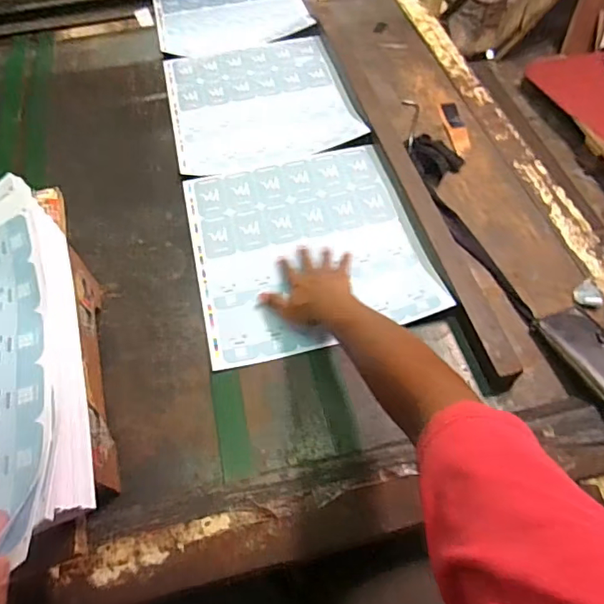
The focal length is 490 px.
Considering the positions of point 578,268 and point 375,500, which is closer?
point 375,500

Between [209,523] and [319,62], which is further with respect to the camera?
[319,62]

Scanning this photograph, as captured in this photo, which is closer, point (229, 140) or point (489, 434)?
point (489, 434)

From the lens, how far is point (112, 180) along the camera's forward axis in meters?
0.905

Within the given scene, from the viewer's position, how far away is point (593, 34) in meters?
2.264

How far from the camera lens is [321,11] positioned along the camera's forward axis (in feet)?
3.716

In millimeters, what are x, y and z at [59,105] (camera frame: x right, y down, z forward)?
(-506, -411, 1021)

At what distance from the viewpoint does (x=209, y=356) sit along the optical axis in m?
0.703

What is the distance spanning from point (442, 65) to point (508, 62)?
166.4 cm

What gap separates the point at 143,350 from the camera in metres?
0.717

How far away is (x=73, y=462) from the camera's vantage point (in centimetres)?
45.6

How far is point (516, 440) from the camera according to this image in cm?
34.7

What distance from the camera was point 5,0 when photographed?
116.3cm

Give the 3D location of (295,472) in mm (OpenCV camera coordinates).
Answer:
(-8, 209, 600)

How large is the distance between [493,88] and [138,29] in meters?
1.833

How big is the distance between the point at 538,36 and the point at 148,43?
81.45 inches

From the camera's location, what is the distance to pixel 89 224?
849mm

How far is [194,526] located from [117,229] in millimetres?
514

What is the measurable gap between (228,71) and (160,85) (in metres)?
0.151

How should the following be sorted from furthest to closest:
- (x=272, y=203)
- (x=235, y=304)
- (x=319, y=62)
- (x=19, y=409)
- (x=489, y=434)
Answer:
(x=319, y=62)
(x=272, y=203)
(x=235, y=304)
(x=19, y=409)
(x=489, y=434)

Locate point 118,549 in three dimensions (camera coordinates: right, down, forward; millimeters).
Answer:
(-210, 284, 562)

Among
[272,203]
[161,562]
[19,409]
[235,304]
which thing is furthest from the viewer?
[272,203]

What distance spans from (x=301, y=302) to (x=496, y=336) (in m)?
0.263
